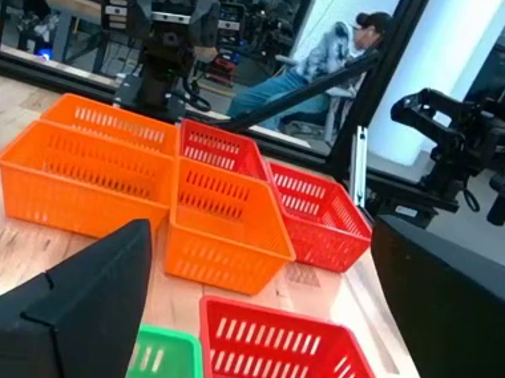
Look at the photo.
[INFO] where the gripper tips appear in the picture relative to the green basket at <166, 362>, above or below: Above
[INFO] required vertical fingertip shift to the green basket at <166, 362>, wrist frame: Down 13.3 cm
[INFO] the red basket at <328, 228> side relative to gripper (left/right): Right
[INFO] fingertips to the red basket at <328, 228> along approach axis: 31.9 cm
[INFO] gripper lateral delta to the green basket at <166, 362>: Left 4.1 cm
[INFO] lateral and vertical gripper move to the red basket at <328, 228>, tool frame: Right 10.5 cm, then down 17.2 cm
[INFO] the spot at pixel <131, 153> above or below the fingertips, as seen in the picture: Above
